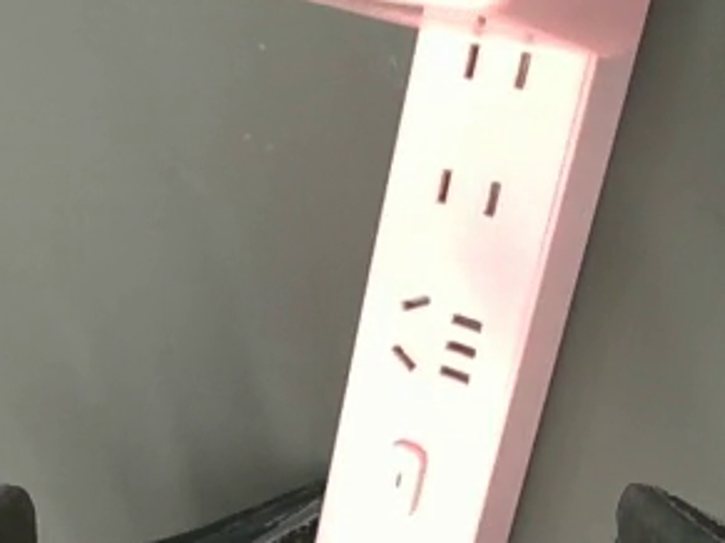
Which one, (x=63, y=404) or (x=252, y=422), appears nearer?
(x=252, y=422)

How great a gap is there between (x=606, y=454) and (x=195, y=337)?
0.136 m

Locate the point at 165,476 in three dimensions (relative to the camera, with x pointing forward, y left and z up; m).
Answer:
(0.321, 0.066, -0.069)

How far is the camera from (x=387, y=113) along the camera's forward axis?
267 mm

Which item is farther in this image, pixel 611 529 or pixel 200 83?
pixel 200 83

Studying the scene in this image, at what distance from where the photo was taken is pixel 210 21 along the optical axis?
0.978 ft

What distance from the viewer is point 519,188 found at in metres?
0.220

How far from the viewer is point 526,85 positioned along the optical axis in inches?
8.58

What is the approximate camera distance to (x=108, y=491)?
1.103ft

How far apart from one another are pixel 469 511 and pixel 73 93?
196 millimetres

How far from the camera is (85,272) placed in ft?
1.099

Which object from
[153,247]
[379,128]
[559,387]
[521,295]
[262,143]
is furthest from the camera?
[153,247]

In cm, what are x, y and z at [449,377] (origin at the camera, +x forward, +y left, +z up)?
(23.3, -2.1, -2.5)

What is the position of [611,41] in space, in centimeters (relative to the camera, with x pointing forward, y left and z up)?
(20.2, -5.0, 4.6)

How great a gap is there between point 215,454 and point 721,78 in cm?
18.4

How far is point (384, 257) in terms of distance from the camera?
0.789 ft

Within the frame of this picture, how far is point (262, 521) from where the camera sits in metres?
0.266

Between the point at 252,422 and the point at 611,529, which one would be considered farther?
the point at 252,422

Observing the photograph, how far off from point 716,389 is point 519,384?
0.045 meters

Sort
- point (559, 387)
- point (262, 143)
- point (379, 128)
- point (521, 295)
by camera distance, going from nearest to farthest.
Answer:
point (521, 295)
point (559, 387)
point (379, 128)
point (262, 143)

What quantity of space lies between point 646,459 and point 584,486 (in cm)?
1.8

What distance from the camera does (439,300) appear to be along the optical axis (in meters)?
0.233

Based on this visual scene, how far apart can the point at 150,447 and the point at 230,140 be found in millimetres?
106
